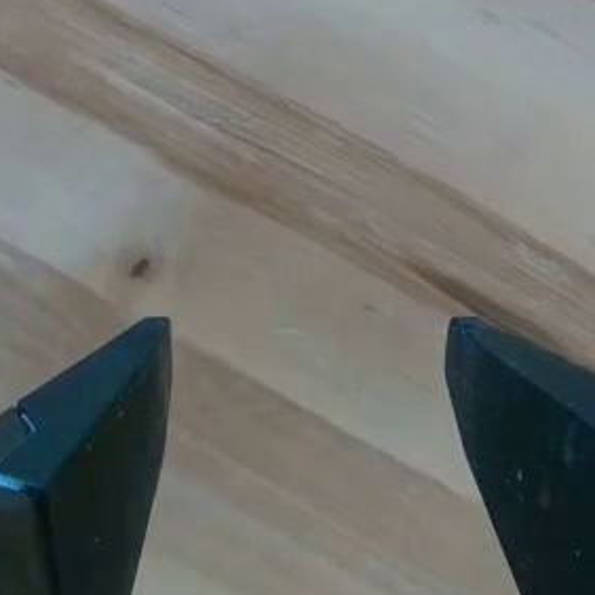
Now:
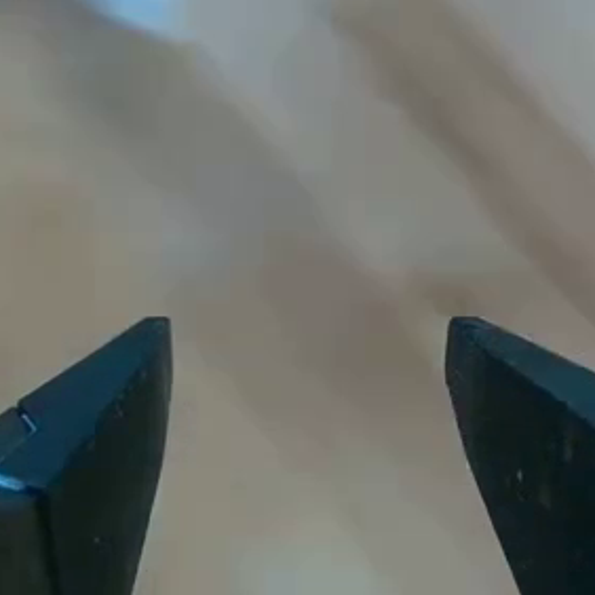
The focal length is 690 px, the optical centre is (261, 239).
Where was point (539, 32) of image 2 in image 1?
out of view
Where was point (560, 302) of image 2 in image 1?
[245, 215]
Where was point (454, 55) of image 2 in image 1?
[36, 5]
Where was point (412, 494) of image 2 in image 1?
[177, 469]
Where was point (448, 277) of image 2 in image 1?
[121, 235]
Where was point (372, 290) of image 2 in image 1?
[49, 279]
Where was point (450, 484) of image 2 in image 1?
[210, 442]
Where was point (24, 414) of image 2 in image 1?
on the gripper
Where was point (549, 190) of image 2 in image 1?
[189, 107]
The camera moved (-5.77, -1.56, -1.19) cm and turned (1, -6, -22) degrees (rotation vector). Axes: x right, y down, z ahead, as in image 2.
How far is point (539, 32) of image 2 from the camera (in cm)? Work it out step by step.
Match in image 1: out of view, so can't triangulate
Estimated depth ≈ 16.4 cm
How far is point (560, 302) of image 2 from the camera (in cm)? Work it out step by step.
Match in image 1: (245, 215)
Lens distortion: small
With the camera's turn undone = (245, 215) rotated by (-1, 6, 22) degrees = (324, 236)
Shift in x = 324 - 560 = -236 px
Pixels from centre = 324 - 261 = 63 px
Depth = (focal length · move right - pixels from centre · move ahead) / shift = (690 · (-5.77) - 63 · (-1.19)) / (-236) = (-3981.3 - (-74.97)) / (-236) = -3906.33 / (-236) = 16.6 cm
